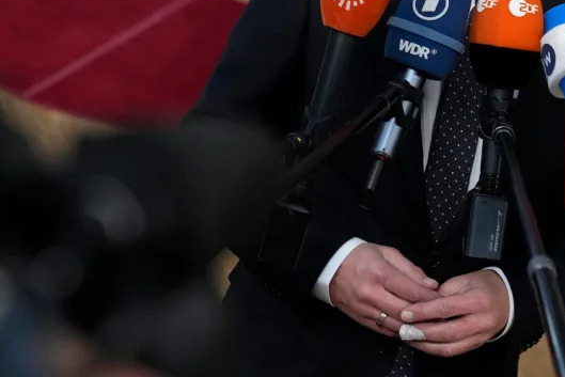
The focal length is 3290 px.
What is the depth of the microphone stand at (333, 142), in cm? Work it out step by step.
Edge pixels: (415, 71), (281, 209)
Real size: about 19.9 cm
Apparent size = sqrt((415 - 281)^2 + (209 - 71)^2) = 192 px
Depth = focal length * real size / apparent size = 3290 * 19.9 / 192 = 341.0 cm
